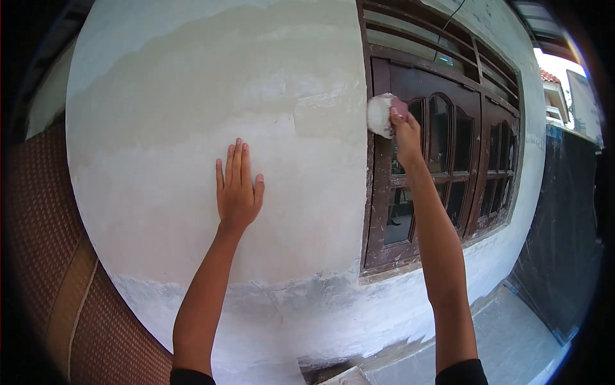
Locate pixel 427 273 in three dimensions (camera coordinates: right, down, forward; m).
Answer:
(0.211, 0.134, 0.279)

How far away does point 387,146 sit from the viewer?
0.460 meters

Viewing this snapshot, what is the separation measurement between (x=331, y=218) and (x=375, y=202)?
0.449 ft

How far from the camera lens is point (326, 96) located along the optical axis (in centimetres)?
36.0

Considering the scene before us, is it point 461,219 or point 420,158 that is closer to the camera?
point 420,158

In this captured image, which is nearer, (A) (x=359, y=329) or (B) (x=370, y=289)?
(B) (x=370, y=289)

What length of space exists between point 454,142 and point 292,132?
521 mm

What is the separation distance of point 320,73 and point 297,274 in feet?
1.585

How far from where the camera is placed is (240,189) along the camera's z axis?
1.206 feet

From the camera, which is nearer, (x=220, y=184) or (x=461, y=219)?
(x=220, y=184)

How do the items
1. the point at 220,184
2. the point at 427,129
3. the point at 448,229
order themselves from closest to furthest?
1. the point at 448,229
2. the point at 220,184
3. the point at 427,129

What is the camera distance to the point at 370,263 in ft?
1.874

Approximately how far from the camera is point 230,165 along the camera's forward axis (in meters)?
0.362

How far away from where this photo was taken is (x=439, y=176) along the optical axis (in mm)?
523

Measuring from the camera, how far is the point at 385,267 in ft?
1.943

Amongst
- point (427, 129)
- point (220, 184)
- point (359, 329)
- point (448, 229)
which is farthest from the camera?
point (359, 329)

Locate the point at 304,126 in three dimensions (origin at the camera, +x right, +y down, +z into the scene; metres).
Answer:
(-0.004, -0.142, 0.376)

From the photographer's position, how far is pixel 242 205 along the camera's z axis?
1.211 ft

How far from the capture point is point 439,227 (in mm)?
271

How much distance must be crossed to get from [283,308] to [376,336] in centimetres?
56.0

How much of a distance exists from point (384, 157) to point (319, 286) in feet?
1.295

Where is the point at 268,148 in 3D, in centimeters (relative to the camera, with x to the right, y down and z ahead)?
(-7.6, -9.7, 37.9)

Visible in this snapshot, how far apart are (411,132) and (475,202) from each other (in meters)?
0.586
